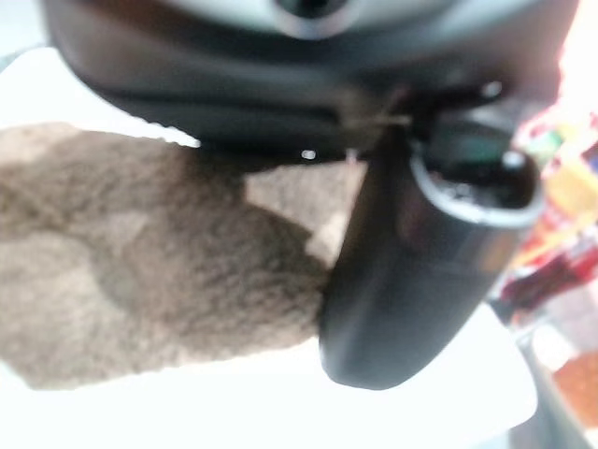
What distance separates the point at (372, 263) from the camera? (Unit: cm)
6 centimetres
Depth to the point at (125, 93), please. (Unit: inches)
2 inches
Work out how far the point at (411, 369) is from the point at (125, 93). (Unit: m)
0.09 metres
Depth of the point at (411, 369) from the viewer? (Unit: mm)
71 millimetres
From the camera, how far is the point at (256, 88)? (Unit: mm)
51 millimetres
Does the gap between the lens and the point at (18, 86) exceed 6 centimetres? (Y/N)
Y
